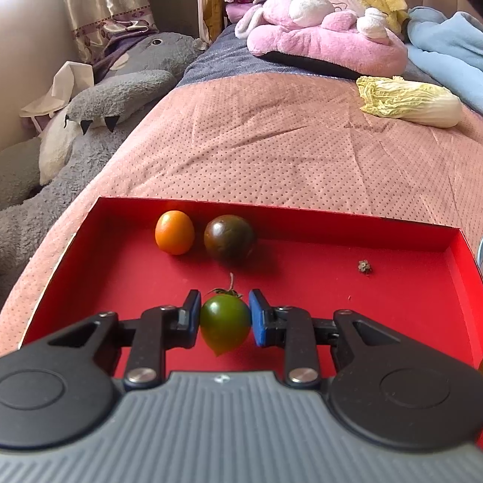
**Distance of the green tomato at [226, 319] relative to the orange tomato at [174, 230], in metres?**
0.086

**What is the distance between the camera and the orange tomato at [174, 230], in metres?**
0.198

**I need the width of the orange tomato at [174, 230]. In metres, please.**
0.029

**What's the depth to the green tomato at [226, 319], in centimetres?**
13.5

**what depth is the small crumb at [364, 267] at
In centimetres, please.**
19.8

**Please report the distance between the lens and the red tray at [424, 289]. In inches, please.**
7.2

